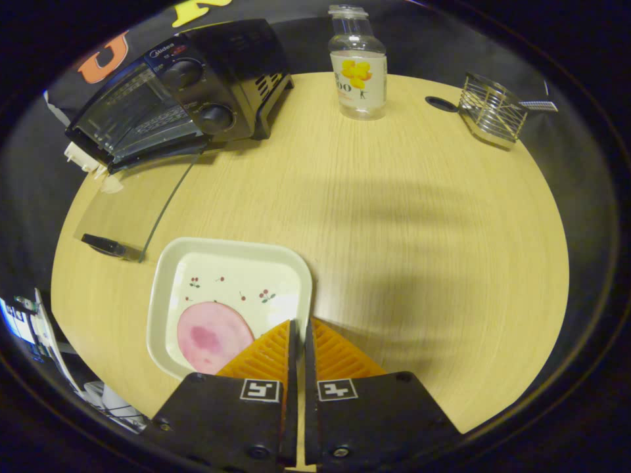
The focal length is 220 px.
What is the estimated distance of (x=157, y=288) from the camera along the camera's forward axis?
0.502 feet

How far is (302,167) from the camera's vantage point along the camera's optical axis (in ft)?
0.661

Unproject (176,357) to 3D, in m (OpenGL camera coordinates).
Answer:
(-0.128, -0.130, -0.136)

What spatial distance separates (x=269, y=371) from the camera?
78 millimetres

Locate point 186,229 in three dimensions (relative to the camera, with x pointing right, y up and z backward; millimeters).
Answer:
(-135, 9, -193)

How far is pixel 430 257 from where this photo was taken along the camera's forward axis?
0.480ft

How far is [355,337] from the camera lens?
13.3 centimetres

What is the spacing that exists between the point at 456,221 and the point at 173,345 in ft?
0.939

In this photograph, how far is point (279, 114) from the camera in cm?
24.9

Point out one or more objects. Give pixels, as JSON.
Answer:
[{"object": "bottle", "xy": [357, 69]}, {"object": "open oven", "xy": [185, 85]}]

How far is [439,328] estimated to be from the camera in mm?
123

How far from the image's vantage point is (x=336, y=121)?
22.5 cm

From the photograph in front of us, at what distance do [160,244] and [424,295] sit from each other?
0.263 m

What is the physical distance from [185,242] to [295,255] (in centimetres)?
10.8

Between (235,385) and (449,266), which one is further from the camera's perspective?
(449,266)

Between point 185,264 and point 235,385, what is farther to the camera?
point 185,264

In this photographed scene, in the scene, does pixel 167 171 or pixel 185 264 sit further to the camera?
pixel 167 171

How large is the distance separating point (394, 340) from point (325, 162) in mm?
188
